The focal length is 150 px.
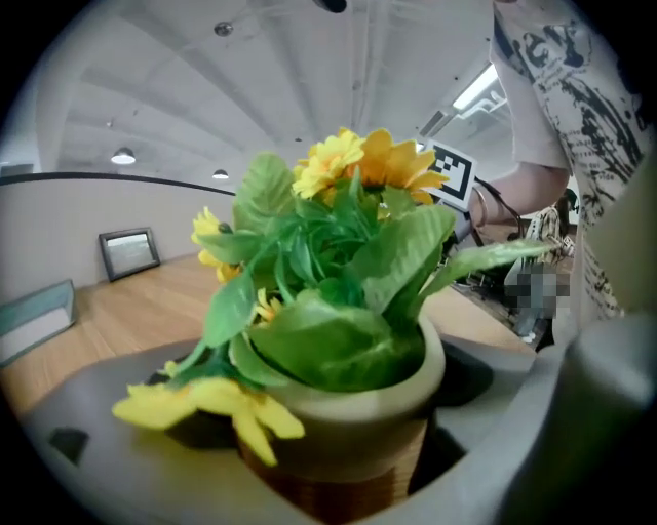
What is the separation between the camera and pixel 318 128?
141.30 inches

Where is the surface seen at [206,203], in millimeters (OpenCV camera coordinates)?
(-481, -224, 497)

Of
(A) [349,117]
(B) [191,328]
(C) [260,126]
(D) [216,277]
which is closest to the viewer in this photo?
(B) [191,328]

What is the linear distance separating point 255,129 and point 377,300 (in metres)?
5.460

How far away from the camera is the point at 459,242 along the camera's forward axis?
0.484 ft

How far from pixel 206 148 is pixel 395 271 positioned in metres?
6.463

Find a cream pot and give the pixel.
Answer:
[359,415]

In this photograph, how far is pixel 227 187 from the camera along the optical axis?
15.171ft

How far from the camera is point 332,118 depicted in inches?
121.39

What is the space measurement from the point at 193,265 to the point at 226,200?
0.409 m

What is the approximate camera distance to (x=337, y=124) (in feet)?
10.881

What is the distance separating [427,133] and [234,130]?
5097 mm

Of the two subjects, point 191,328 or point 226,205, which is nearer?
point 191,328

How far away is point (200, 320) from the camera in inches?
5.91

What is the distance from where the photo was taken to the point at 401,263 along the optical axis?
0.250 feet

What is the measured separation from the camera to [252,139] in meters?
3.870

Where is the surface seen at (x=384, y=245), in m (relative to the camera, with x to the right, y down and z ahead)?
(0.029, -0.008, 0.078)

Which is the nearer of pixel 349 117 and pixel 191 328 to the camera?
pixel 191 328
